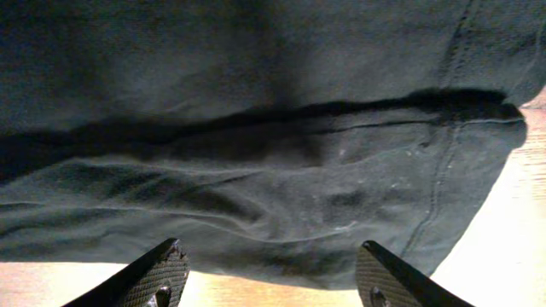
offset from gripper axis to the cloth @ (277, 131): right 3 mm; up 32 mm
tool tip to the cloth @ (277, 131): 47 mm
